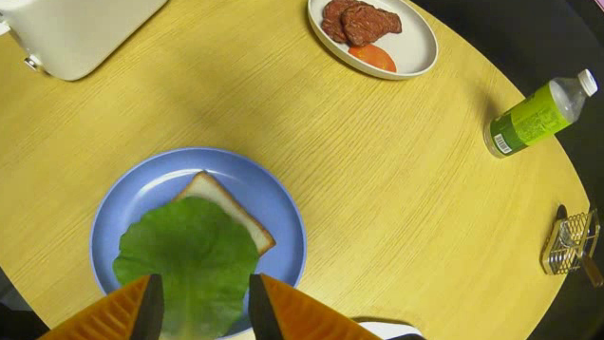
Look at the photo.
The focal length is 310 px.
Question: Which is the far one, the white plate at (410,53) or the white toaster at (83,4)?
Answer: white plate

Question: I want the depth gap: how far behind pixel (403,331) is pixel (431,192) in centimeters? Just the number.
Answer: 7.5

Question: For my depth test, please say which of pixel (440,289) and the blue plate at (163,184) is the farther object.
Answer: pixel (440,289)

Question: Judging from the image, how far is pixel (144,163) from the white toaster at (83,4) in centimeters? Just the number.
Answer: 21.6

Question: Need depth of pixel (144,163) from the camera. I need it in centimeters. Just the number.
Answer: 26.5

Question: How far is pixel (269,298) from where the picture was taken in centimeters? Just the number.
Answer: 12.3

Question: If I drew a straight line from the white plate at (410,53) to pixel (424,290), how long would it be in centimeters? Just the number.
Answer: 36.0

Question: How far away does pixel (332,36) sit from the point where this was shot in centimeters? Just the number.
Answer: 38.6

